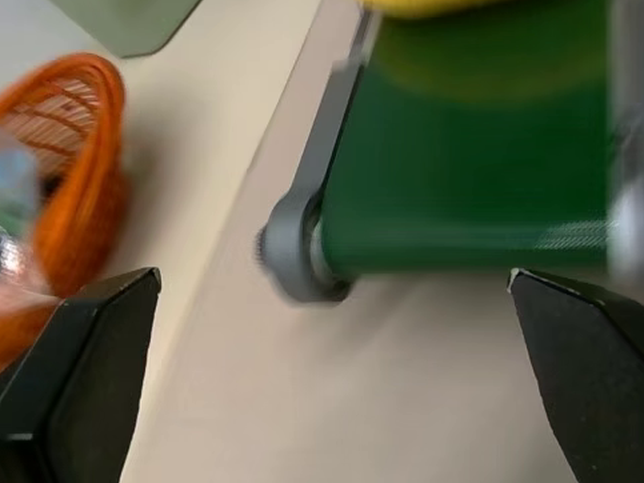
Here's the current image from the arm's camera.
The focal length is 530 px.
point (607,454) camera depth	7.5 centimetres
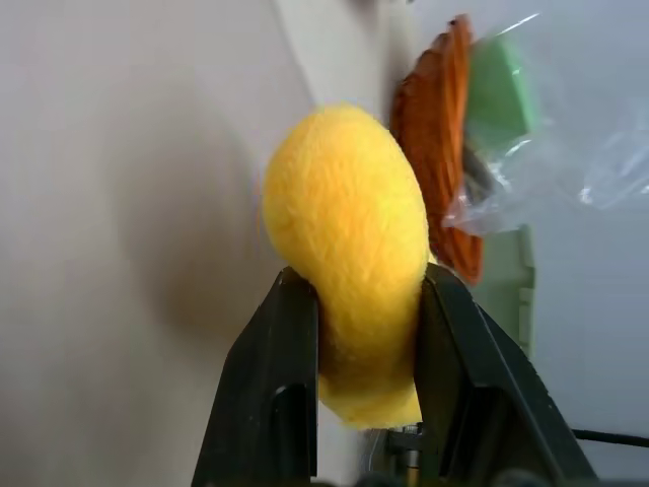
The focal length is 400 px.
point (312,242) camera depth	7.2 centimetres
